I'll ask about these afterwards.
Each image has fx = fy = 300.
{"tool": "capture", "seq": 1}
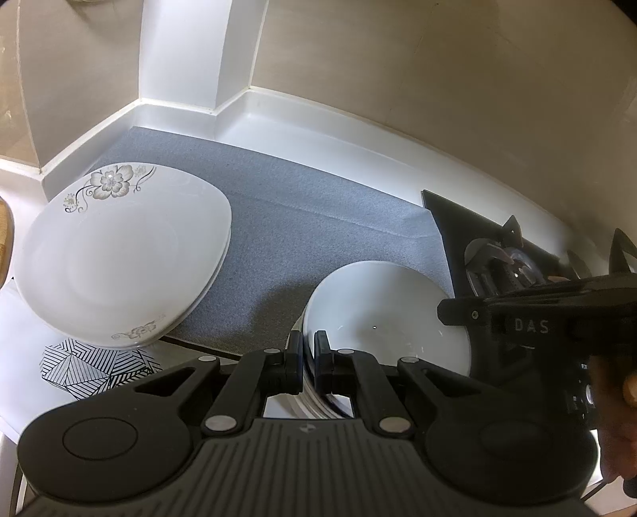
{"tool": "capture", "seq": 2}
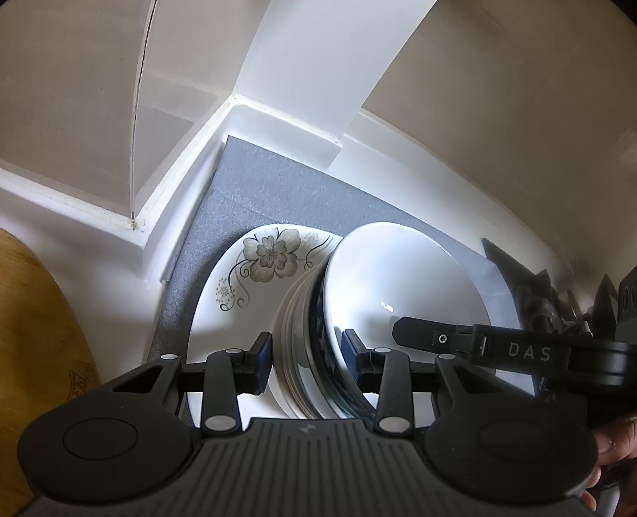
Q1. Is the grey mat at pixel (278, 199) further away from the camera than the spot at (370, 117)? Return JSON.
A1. {"estimate": false}

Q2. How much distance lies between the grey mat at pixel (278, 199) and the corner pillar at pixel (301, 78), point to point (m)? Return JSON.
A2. {"estimate_m": 0.145}

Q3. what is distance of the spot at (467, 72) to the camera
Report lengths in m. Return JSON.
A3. {"estimate_m": 0.360}

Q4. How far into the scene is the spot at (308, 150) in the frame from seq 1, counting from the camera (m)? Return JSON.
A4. {"estimate_m": 0.481}

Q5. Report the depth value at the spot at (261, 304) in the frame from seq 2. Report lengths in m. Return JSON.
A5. {"estimate_m": 0.221}

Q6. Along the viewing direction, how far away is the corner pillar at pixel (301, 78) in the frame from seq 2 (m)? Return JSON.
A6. {"estimate_m": 0.290}

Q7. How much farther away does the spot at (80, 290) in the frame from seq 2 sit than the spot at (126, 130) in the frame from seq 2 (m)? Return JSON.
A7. {"estimate_m": 0.063}

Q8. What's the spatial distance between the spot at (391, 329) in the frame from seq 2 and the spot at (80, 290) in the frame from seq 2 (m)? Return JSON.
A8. {"estimate_m": 0.237}

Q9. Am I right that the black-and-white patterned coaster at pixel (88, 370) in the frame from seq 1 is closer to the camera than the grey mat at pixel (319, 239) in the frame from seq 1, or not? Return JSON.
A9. {"estimate": true}

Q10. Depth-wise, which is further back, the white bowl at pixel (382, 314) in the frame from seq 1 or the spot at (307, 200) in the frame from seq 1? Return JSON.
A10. {"estimate": "spot at (307, 200) in the frame from seq 1"}

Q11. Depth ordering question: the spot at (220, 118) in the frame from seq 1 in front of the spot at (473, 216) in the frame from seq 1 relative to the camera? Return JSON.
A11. {"estimate": true}

